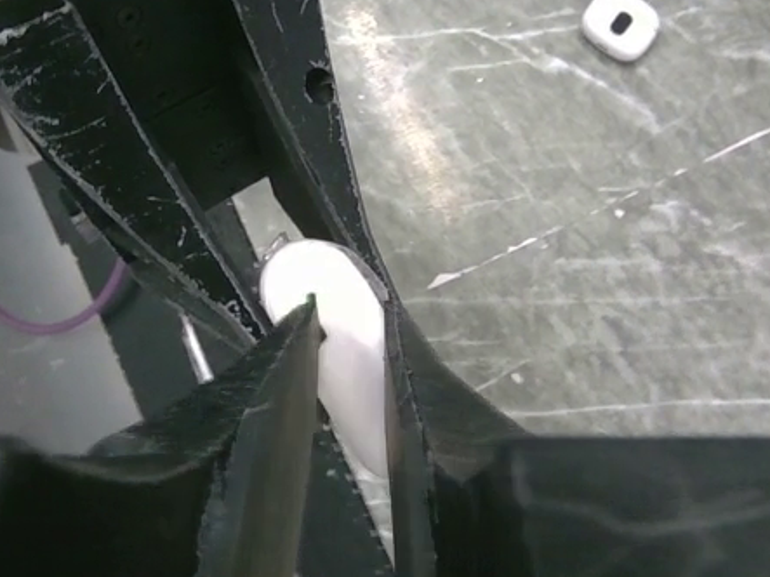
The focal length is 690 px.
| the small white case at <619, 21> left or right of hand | right |
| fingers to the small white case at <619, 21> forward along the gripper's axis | 358 mm |
